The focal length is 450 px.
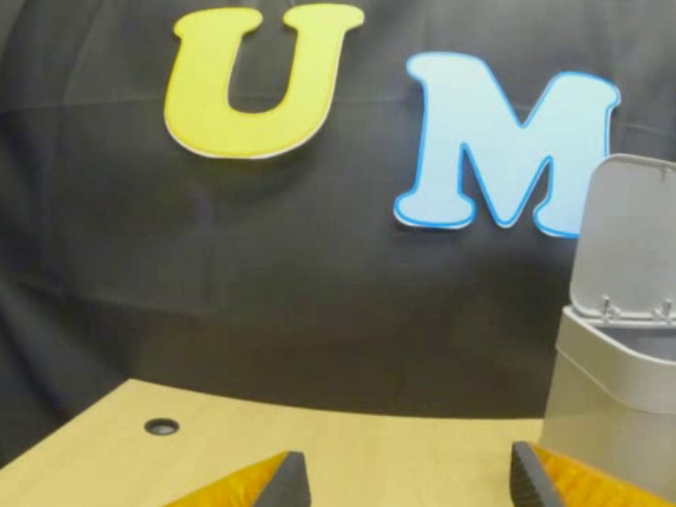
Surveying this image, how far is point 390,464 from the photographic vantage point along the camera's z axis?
580 mm

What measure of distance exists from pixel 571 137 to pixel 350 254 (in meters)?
0.437

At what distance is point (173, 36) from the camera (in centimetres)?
68.1

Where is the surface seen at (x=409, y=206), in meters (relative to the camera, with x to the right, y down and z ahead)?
(0.114, -0.086, 0.694)

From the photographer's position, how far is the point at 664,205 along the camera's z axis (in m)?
0.418

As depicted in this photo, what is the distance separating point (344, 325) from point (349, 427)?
0.201 metres

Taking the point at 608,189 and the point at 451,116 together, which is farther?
the point at 451,116

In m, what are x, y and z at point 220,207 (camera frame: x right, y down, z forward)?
(-0.197, -0.086, 0.715)

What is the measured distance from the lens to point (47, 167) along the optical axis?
28.24 inches

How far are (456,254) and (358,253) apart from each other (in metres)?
0.160

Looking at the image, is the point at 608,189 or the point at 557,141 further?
the point at 557,141

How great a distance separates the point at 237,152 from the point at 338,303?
0.328 m

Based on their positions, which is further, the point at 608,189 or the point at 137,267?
the point at 137,267

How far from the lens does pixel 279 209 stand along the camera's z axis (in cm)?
71.3

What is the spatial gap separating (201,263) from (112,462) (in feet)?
1.303

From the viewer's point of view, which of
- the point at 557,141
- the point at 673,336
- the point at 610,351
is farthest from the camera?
the point at 557,141

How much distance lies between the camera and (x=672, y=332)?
16.49 inches

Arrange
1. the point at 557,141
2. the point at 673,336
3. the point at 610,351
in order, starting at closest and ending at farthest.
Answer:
1. the point at 610,351
2. the point at 673,336
3. the point at 557,141

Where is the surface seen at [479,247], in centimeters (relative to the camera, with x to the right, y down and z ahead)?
(22.8, -1.1, 69.0)

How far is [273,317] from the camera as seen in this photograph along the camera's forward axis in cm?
74.1

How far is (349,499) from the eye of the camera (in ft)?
1.609

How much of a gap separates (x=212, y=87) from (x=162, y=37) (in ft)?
0.577

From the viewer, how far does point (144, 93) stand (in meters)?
0.694
